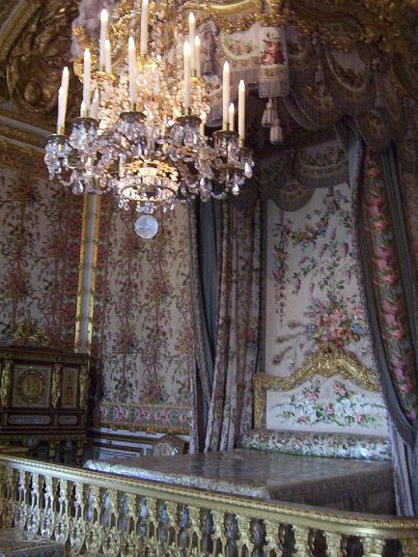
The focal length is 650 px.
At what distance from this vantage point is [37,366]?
17.7 ft

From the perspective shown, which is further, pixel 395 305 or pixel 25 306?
pixel 25 306

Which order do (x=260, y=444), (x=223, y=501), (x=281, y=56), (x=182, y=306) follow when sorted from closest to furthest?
(x=223, y=501) < (x=281, y=56) < (x=260, y=444) < (x=182, y=306)

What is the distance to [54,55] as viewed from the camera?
5.45 m

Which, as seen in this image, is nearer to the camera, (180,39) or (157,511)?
(157,511)

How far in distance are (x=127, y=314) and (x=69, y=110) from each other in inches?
75.2

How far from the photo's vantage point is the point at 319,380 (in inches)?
182

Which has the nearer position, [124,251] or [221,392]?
[221,392]

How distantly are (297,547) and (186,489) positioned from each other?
510mm

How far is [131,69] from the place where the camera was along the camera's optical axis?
2.92 meters

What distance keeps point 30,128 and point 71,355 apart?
6.91ft

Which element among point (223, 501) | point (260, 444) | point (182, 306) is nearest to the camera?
point (223, 501)

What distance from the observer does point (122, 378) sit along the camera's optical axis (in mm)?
5914

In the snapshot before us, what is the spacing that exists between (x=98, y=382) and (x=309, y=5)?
401 cm

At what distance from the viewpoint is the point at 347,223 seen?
184 inches

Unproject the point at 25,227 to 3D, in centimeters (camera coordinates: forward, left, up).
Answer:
(583, 164, 46)

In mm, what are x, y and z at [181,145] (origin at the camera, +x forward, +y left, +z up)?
(3276, 136, 671)

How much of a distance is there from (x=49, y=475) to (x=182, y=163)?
5.62ft

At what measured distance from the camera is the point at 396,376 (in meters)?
3.63

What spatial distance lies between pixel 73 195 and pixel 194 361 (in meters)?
2.38

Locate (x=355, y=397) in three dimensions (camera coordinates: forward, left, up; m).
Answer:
(4.40, -0.99, -0.80)

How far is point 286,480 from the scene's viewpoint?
3.25m

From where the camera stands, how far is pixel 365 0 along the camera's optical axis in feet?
11.0
